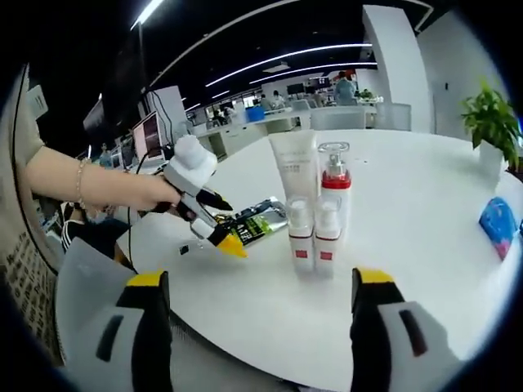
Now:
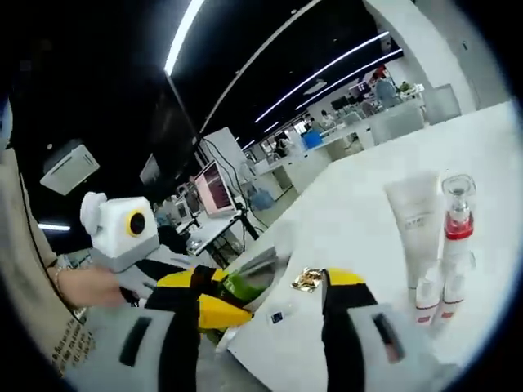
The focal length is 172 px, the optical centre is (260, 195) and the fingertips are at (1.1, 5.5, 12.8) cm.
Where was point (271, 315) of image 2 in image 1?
[179, 248]
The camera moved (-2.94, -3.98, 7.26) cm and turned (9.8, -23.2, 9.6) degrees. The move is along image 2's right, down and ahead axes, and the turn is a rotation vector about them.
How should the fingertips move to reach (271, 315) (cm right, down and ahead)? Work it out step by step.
In image 1: (179, 248)
Lens distortion: too large to triangulate
Depth ≈ 28.5 cm
Right of the camera ≈ 2.4 cm
Down from the camera ≈ 24.3 cm
From the fingertips = (right, down, depth) − fingertips = (2.4, 24.3, 28.5) − (1.1, 5.5, 12.8) = (1.3, 18.8, 15.7) cm
Between the fingers? no
